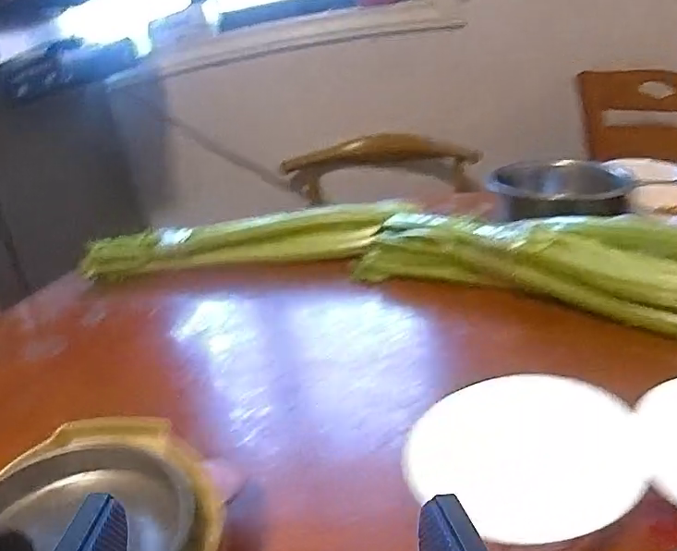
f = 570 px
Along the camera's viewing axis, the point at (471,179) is 143 cm out.
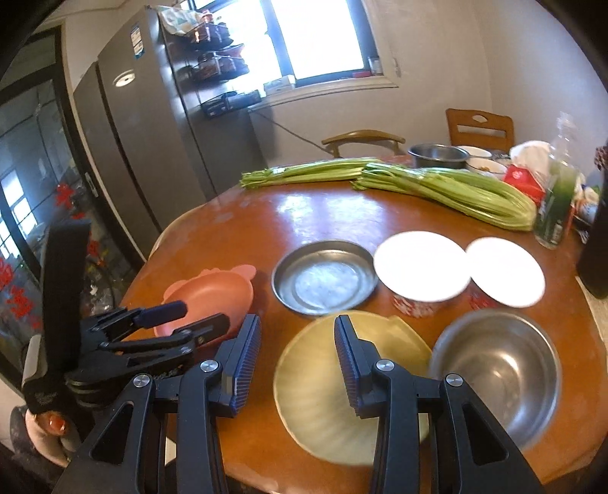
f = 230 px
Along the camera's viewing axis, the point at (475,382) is 15 cm out.
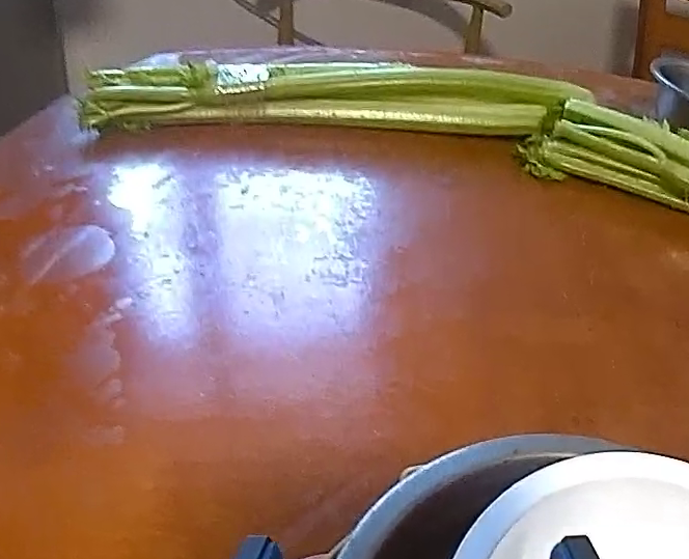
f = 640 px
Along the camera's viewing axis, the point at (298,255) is 37 cm out.
